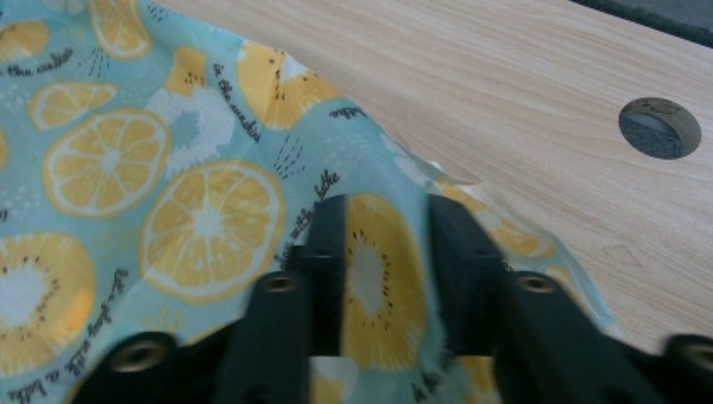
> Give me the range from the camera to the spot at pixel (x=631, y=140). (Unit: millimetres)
245 millimetres
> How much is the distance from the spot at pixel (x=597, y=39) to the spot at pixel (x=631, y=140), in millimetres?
90 millimetres
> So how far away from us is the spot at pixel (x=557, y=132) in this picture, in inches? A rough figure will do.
10 inches
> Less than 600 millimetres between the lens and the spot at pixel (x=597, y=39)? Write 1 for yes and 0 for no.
1
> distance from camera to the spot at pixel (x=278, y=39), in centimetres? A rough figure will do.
31 centimetres
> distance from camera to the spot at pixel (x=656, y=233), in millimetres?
218 millimetres
